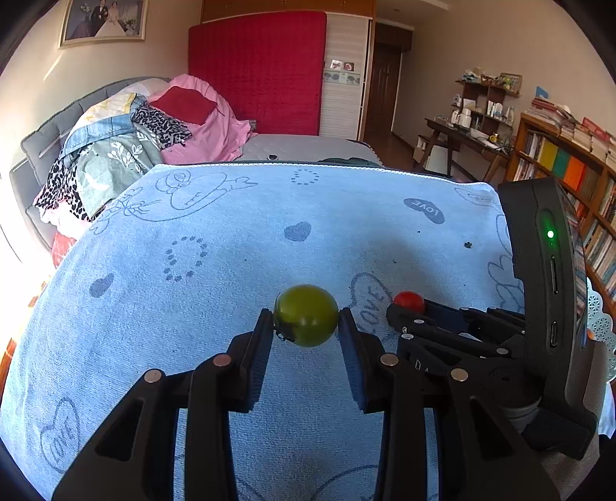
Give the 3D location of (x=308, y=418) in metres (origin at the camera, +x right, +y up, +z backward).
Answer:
(0.002, -0.107, -0.128)

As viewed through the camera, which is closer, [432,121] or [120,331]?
[120,331]

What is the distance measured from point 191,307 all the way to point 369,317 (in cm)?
15.3

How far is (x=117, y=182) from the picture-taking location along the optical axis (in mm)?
609

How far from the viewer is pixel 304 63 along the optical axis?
2.135m

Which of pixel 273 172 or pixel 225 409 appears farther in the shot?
pixel 273 172

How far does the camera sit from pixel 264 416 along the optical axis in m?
0.126

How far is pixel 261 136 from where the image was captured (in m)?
1.942

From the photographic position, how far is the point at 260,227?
10.73 inches

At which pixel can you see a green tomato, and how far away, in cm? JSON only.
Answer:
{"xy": [307, 315], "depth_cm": 11.3}

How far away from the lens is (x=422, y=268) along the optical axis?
9.42 inches

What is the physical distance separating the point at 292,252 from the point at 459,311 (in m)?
0.169

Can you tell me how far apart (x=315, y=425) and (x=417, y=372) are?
9.5cm

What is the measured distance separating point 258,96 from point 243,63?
0.532 meters

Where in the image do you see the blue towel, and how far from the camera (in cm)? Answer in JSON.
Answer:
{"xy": [216, 239], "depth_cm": 25.0}

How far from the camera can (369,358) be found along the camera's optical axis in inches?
3.21

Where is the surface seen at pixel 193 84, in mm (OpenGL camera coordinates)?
(-925, 1390, -1414)

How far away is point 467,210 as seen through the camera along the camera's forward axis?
35.0cm

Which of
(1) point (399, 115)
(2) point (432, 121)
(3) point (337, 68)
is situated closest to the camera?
(2) point (432, 121)
